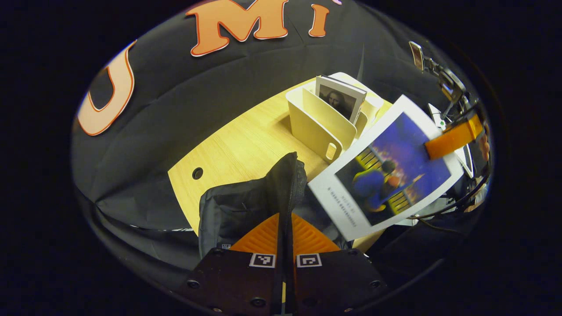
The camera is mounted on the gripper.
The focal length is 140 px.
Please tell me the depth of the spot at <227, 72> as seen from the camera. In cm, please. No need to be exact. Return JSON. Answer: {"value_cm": 36}
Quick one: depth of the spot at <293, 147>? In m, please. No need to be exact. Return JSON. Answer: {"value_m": 0.50}
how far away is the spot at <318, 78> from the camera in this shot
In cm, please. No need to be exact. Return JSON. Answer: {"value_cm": 35}
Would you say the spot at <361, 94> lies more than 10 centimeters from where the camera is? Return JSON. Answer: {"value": true}
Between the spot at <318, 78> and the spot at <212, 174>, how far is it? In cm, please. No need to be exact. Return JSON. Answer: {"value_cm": 52}
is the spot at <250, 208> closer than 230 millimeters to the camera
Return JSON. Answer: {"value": false}
